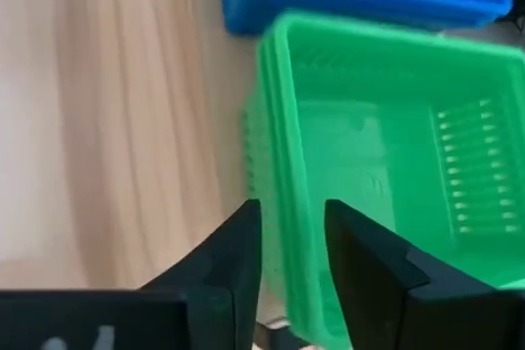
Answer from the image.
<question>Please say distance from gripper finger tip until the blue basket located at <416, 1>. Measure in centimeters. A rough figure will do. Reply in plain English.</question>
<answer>Measured from the fingertips, the blue basket located at <416, 1> is 12 cm away.</answer>
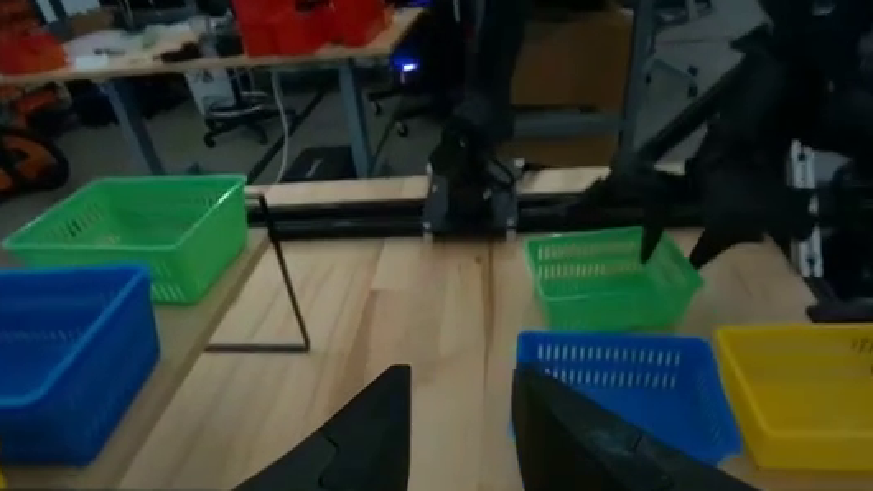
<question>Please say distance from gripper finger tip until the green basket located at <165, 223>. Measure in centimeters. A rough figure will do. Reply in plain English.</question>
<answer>Measured from the fingertips, the green basket located at <165, 223> is 43 cm away.</answer>
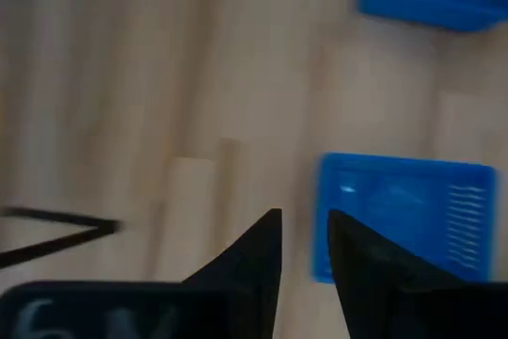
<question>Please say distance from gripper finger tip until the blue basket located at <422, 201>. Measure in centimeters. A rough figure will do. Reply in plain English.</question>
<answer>Measured from the fingertips, the blue basket located at <422, 201> is 25 cm away.</answer>
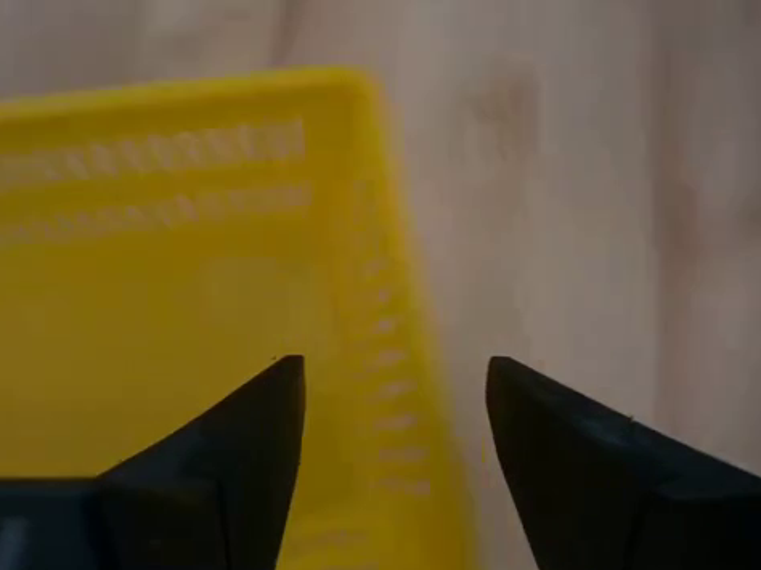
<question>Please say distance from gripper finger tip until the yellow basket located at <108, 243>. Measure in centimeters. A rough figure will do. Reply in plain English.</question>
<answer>Measured from the fingertips, the yellow basket located at <108, 243> is 10 cm away.</answer>
